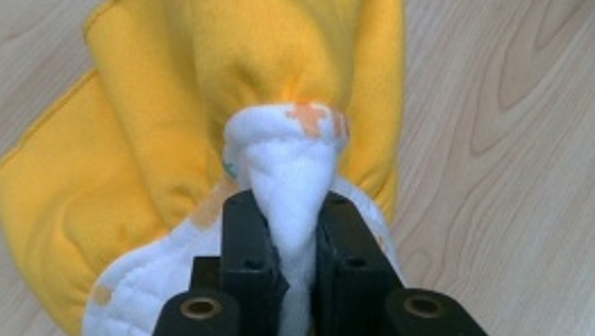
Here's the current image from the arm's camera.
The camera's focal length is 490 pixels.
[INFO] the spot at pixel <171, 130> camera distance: 5 inches
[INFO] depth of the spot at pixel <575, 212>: 9 inches
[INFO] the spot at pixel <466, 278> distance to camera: 9 inches
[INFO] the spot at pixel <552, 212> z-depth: 9 inches
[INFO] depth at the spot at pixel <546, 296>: 9 inches
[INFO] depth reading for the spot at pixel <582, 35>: 11 inches
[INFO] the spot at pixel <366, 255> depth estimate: 3 inches
